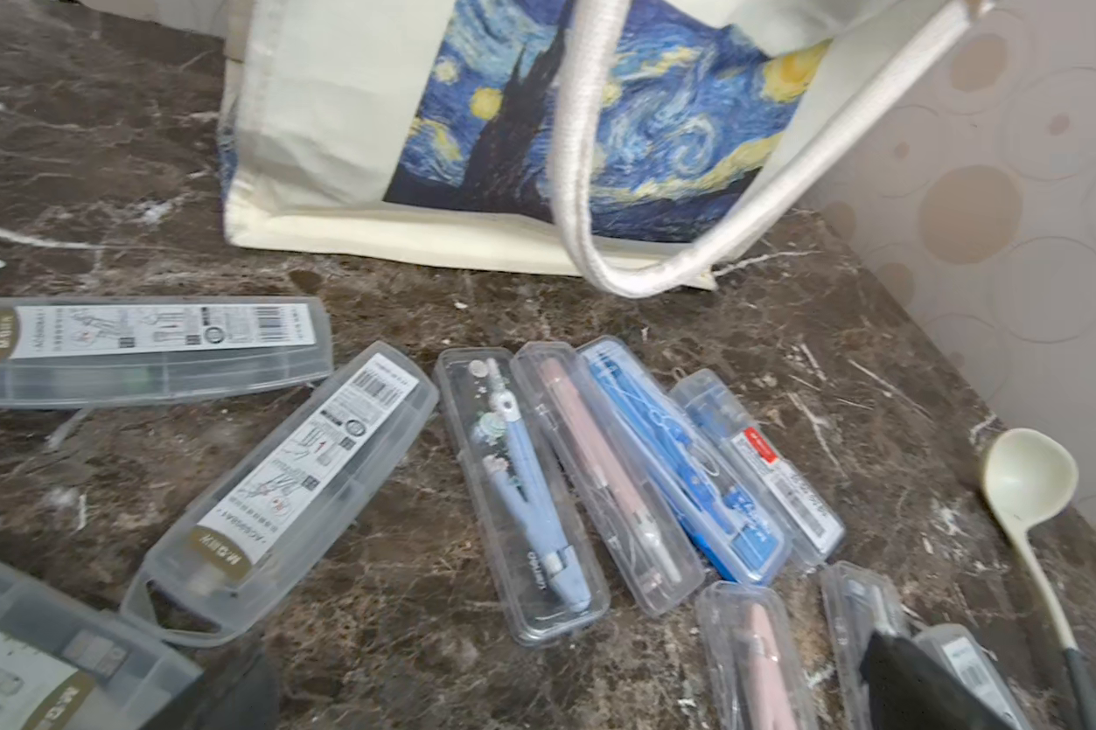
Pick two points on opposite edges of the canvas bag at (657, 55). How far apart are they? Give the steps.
Physical size ≈ 29.1 cm
Opposite edges: (245, 55), (940, 55)
Apparent size = 940 - 245 = 695 px
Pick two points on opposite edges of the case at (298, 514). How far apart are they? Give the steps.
Physical size ≈ 4.5 cm
Opposite edges: (240, 462), (331, 544)
Apparent size = sqrt((331 - 240)^2 + (544 - 462)^2) = 122 px
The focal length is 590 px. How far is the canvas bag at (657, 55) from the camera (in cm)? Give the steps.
Distance = focal length * physical size / apparent size = 590 * 29.1 / 695 = 24.7 cm
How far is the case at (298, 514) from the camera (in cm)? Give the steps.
Distance = focal length * physical size / apparent size = 590 * 4.5 / 122 = 21.8 cm
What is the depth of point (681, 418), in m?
0.352
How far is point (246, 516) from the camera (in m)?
0.210
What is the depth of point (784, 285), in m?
0.561
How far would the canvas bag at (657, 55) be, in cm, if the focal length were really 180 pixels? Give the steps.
Distance = focal length * physical size / apparent size = 180 * 29.1 / 695 = 7.5 cm
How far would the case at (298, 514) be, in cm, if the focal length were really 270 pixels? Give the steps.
Distance = focal length * physical size / apparent size = 270 * 4.5 / 122 = 10.0 cm
